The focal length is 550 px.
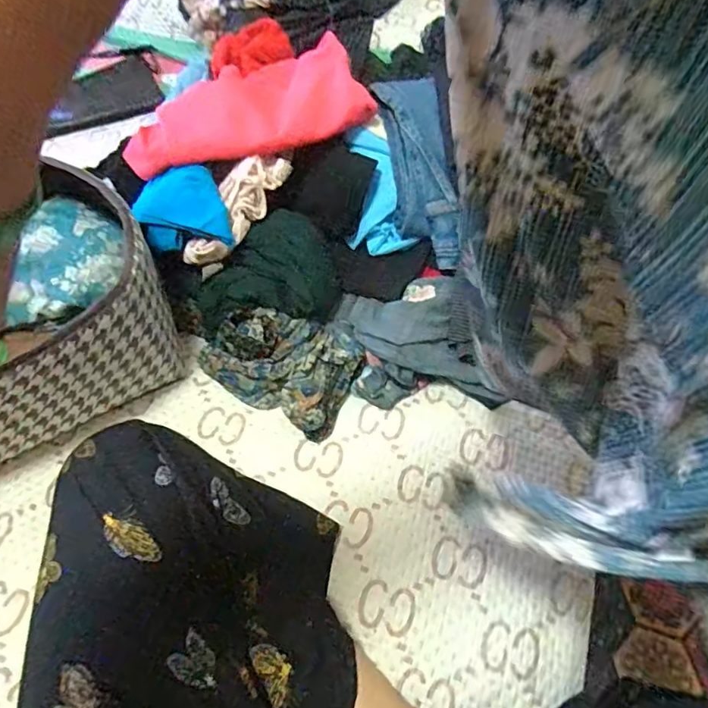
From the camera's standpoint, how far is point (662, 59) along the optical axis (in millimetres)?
164

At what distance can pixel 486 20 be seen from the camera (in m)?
0.191

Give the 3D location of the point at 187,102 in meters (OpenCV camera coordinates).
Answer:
(-0.209, -0.315, 0.682)

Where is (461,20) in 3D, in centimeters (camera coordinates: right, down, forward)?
(3.8, -12.0, 19.6)

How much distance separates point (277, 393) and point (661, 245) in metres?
0.499

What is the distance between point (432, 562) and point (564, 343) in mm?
330

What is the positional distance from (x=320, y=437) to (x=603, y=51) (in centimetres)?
50.5

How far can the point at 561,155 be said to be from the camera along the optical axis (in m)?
0.215

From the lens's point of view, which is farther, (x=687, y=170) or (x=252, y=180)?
(x=252, y=180)

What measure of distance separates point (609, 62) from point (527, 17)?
3.1 centimetres

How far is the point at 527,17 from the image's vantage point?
0.588ft

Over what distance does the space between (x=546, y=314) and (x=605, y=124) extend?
121mm

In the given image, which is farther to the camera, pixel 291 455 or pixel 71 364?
pixel 291 455

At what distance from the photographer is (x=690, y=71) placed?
0.163m

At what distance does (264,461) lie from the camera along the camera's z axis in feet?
2.000

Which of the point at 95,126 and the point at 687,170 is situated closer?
the point at 687,170

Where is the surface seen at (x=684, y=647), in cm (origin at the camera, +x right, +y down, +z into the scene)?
(55.1, 48.9, 91.5)

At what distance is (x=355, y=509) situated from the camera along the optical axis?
1.915ft

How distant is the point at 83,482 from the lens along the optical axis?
1.480ft

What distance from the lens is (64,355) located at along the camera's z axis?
51.1 centimetres

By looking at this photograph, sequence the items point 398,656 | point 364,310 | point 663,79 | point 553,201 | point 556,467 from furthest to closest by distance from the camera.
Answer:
point 364,310
point 556,467
point 398,656
point 553,201
point 663,79

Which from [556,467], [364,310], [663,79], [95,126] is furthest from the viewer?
[95,126]

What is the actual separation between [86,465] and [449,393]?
399mm
